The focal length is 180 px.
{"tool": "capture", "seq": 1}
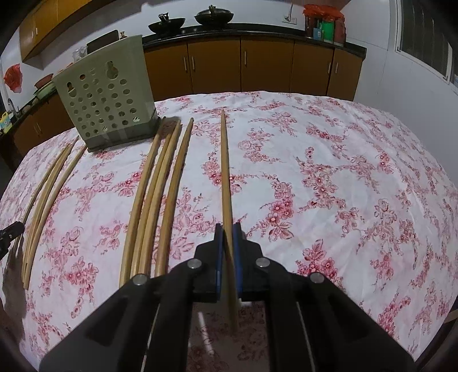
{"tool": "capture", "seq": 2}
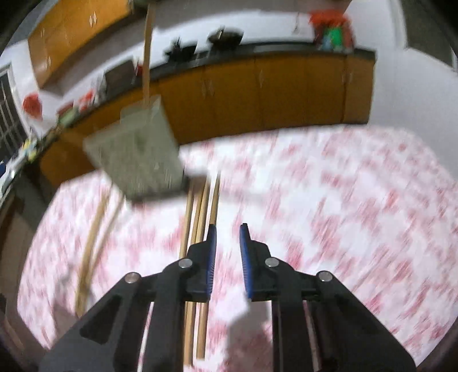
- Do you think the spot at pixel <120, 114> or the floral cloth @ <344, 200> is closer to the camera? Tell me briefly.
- The floral cloth @ <344, 200>.
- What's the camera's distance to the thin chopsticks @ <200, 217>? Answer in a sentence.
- Its depth is about 24.3 cm.
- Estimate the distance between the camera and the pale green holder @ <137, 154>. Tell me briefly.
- Roughly 21.4 cm.
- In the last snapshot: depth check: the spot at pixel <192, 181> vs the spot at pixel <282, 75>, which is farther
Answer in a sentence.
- The spot at pixel <282, 75> is further.
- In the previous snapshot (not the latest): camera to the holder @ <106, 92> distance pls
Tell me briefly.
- Estimated at 15.5 cm.
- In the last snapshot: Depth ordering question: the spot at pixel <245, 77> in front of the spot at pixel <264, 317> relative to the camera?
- No
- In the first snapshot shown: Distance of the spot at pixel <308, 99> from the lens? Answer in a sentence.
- Its depth is about 30.8 cm.
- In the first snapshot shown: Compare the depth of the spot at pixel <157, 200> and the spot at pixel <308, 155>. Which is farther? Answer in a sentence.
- The spot at pixel <308, 155> sits farther back.
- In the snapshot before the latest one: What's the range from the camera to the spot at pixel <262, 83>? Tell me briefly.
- 119.1 cm or so.
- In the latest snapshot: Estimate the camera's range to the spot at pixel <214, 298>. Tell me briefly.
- Approximately 16.3 cm.
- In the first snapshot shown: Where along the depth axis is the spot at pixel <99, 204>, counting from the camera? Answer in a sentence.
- It's about 14.9 cm away.
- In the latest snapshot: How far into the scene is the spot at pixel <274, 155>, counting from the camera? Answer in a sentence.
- That's 31.5 cm.
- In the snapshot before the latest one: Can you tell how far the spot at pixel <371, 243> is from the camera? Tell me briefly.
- Approximately 11.1 cm.
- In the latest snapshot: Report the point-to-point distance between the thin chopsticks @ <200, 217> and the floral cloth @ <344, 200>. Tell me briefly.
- About 21.1 cm apart.
